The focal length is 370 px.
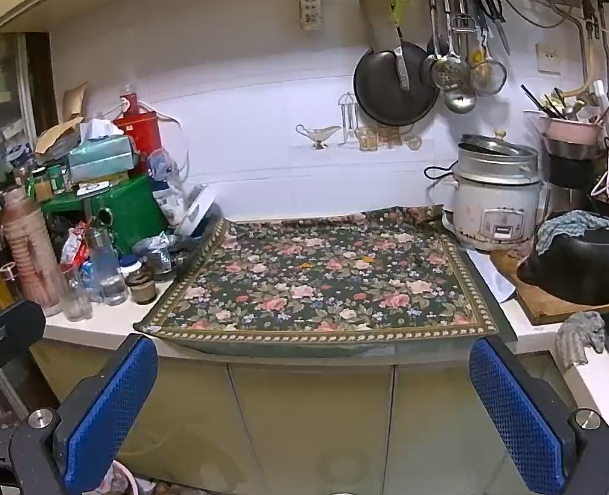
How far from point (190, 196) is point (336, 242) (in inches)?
17.46

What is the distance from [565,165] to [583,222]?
295 millimetres

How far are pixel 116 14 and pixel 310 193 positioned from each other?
871 mm

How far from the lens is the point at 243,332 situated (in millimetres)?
684

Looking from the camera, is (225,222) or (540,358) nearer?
(540,358)

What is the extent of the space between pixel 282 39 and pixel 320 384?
86.8cm

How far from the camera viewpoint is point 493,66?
2.589 feet

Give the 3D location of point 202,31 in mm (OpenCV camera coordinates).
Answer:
(-300, -622, 915)

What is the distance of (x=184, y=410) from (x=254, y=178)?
68.1cm

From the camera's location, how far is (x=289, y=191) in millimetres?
1099

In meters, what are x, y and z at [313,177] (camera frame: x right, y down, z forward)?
(0.027, -0.204, 1.072)

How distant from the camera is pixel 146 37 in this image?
0.932 metres

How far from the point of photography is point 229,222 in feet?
3.697

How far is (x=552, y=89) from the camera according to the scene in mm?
846

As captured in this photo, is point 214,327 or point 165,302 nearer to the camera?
point 214,327

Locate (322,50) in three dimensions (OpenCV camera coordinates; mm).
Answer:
(47, -535, 910)

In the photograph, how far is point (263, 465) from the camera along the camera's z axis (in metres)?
0.863

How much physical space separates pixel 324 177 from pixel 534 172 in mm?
587

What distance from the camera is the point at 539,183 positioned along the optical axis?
2.522 ft

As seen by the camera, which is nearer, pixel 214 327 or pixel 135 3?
pixel 214 327

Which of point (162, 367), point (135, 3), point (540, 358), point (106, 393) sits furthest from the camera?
point (135, 3)

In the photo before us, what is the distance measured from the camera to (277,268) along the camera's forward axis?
36.02 inches

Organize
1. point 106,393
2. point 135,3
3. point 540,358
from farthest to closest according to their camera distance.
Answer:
point 135,3 → point 540,358 → point 106,393
